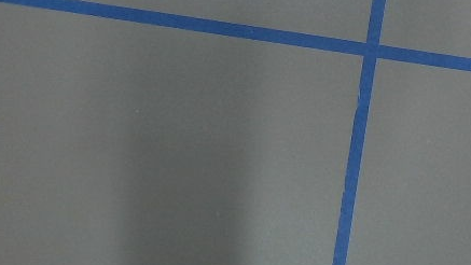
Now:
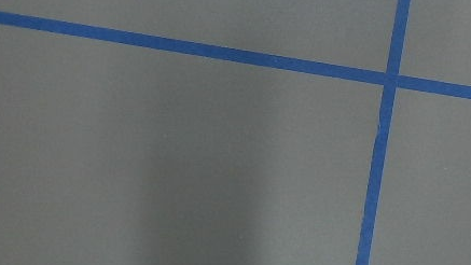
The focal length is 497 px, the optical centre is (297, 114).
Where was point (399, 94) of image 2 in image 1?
[379, 64]
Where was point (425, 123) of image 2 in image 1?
[407, 94]
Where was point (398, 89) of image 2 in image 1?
[378, 60]
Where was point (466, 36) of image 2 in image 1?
[449, 3]
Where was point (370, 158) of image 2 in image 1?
[350, 132]
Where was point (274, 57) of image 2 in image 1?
[250, 28]
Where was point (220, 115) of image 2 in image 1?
[195, 89]
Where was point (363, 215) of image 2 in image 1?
[344, 190]
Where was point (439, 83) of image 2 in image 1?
[421, 53]
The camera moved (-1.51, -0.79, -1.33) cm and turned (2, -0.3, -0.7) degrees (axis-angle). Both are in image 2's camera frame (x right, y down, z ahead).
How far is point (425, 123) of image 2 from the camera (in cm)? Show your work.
Match in image 1: (407, 94)
Lens distortion: small
With the camera's turn undone = (407, 94) rotated by (-2, 0.3, 0.7) degrees = (410, 113)
Shift in x = 410 - 425 = -15 px
Pixels from centre = 410 - 297 = 113 px
Depth = (focal length * move right - pixels from centre * move ahead) / shift = (497 * (-1.51) - 113 * (-1.33)) / (-15) = (-750.47 - (-150.29)) / (-15) = -600.18 / (-15) = 40.0 cm
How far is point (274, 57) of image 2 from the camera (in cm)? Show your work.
Match in image 1: (250, 28)
Lens distortion: small
With the camera's turn undone = (250, 28) rotated by (-2, 0.3, 0.7) degrees = (254, 45)
Shift in x = 254 - 274 = -20 px
Pixels from centre = 254 - 297 = -43 px
Depth = (focal length * move right - pixels from centre * move ahead) / shift = (497 * (-1.51) - (-43) * (-1.33)) / (-20) = (-750.47 - 57.19) / (-20) = -807.66 / (-20) = 40.4 cm
